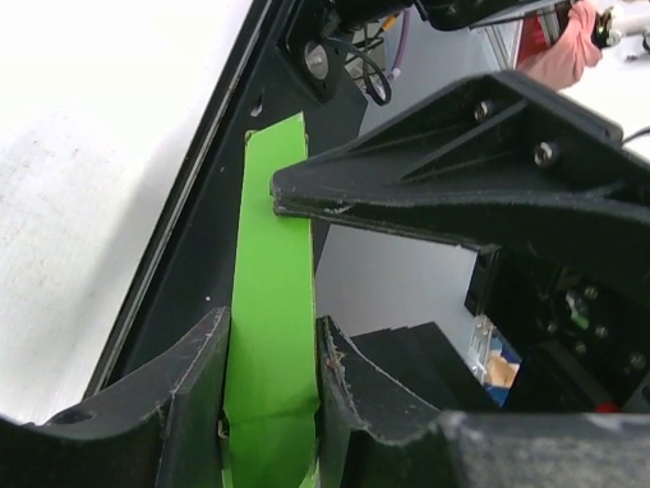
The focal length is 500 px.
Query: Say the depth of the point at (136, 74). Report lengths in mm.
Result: 285
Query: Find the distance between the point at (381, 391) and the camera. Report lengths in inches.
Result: 3.4
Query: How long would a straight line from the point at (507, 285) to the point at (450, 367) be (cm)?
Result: 4.4
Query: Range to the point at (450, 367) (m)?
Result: 0.218
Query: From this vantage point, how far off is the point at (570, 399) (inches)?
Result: 6.8
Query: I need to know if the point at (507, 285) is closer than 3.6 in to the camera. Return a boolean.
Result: False
